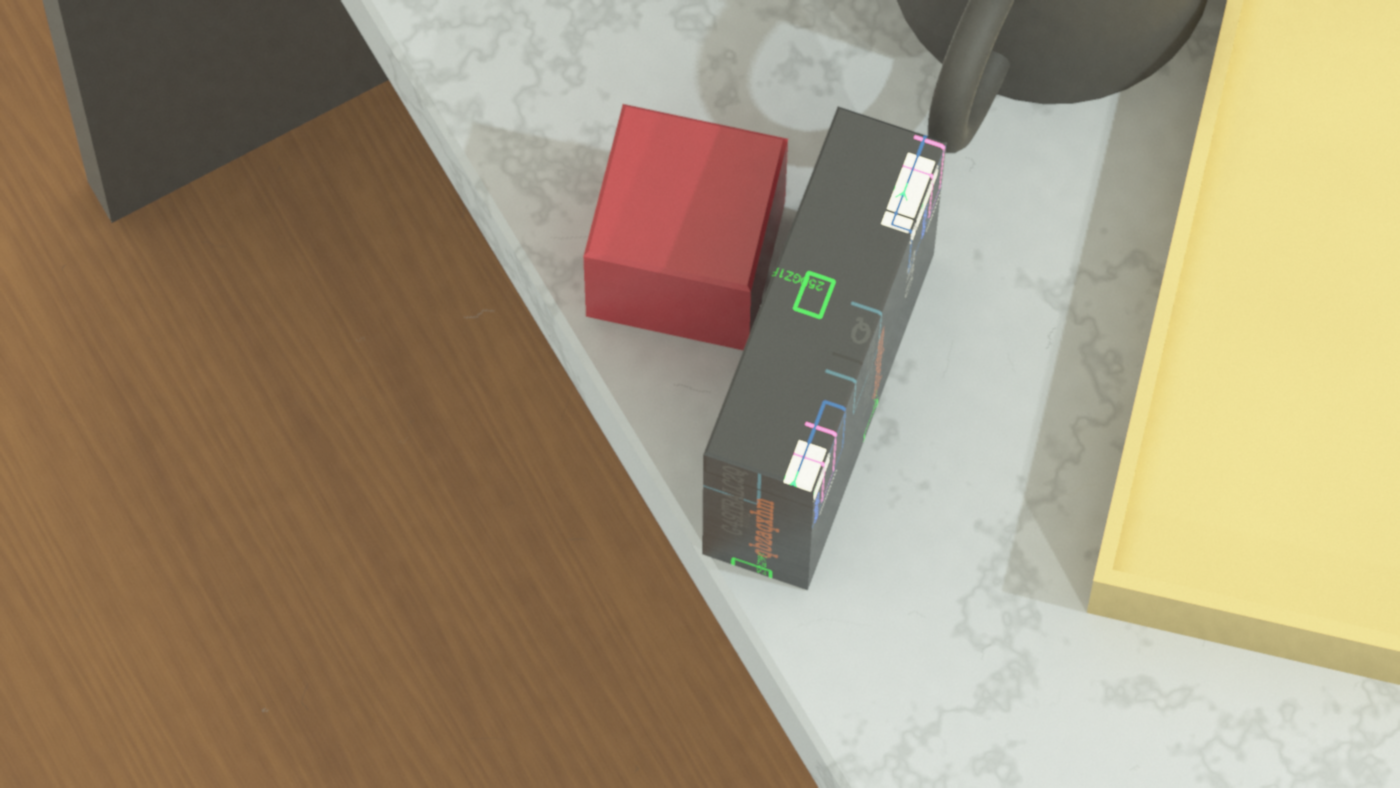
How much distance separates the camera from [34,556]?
2108mm

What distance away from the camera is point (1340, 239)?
1432 millimetres

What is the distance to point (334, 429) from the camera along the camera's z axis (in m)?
2.13

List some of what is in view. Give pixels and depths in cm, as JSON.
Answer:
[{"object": "cube", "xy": [685, 227], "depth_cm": 139.0}]

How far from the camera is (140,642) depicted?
2.10 meters

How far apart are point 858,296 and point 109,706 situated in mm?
792

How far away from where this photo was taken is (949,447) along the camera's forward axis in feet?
4.64

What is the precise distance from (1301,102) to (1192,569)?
131 mm

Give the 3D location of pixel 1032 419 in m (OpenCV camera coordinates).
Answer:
(0.084, 0.006, 1.418)

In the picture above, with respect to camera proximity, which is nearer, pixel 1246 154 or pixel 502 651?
pixel 1246 154

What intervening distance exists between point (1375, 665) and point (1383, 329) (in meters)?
0.09

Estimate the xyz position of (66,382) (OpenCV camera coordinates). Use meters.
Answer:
(-0.240, -0.004, 2.133)

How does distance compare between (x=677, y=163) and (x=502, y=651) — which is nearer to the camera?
(x=677, y=163)

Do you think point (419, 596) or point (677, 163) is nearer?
point (677, 163)

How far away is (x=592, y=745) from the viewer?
208.2 cm

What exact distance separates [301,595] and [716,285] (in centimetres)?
74.0

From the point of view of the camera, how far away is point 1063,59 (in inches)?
56.01

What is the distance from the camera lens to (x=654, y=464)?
141.3 centimetres
